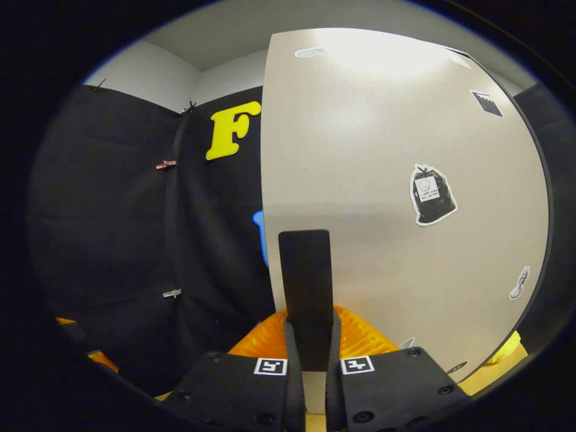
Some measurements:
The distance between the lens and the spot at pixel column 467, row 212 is 5.0 inches.
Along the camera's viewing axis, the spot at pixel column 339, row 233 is 6.1 inches out.
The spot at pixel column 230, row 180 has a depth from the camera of 29.9 inches.
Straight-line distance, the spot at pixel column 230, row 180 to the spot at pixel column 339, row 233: 27.2 inches.
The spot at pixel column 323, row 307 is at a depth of 4.1 inches.
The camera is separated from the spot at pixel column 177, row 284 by 26.0 inches.
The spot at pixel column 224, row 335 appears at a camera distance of 26.8 inches.
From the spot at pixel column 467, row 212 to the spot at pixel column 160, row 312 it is 41.5 inches.
